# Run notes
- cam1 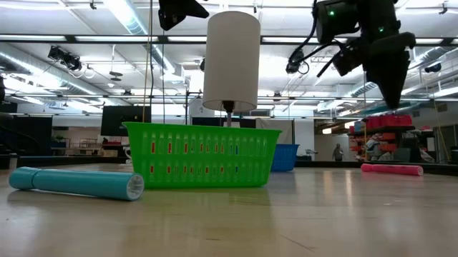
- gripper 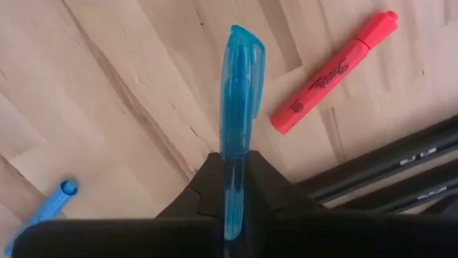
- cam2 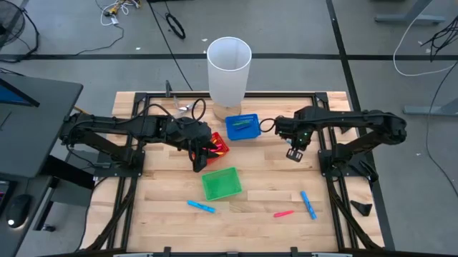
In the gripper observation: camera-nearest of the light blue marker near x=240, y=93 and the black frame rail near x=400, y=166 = light blue marker
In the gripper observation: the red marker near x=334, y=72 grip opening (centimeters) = 1.7
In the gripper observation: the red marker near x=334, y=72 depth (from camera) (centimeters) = 20.5
